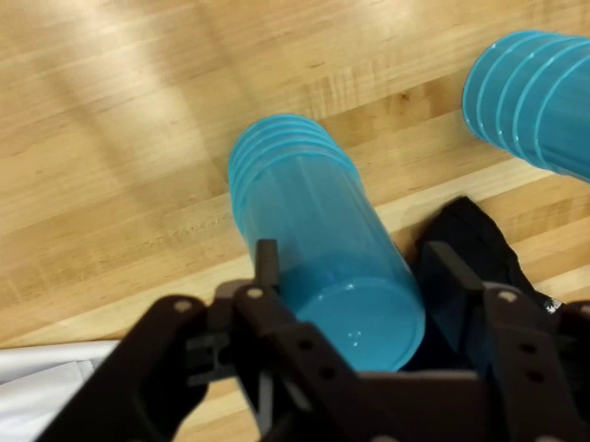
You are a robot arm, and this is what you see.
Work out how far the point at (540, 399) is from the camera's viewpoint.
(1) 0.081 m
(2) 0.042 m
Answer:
(1)
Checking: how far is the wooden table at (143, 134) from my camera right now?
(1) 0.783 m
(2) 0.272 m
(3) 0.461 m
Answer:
(2)
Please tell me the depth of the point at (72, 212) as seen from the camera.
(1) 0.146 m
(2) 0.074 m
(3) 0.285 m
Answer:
(3)
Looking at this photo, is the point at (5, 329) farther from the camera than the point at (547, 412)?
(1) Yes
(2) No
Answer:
(1)
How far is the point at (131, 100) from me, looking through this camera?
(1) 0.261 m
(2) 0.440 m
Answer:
(1)
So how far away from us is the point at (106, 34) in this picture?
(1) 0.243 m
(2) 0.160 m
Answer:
(1)
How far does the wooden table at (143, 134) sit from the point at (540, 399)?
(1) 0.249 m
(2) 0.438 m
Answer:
(1)
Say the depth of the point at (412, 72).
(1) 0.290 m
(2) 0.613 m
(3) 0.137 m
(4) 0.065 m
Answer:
(1)
